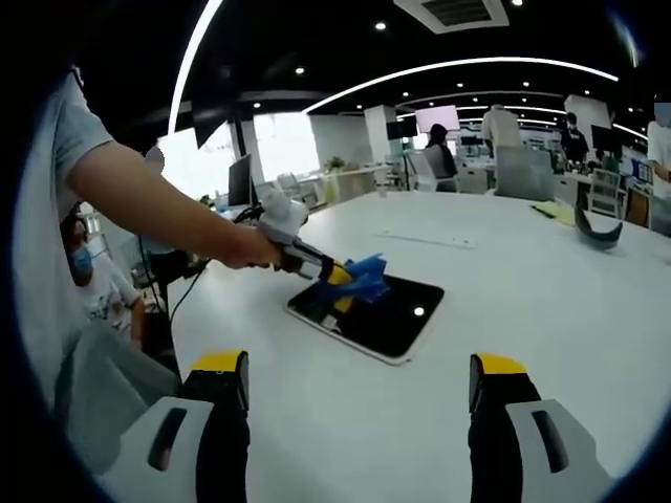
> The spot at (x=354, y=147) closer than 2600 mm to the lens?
No.
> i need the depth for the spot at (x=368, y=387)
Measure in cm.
20.8 cm.
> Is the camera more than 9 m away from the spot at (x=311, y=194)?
No.
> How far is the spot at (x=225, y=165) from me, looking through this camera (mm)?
3780 mm.
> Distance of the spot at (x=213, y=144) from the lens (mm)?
3479 mm.
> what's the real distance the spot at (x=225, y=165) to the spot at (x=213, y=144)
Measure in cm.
56.6 cm.
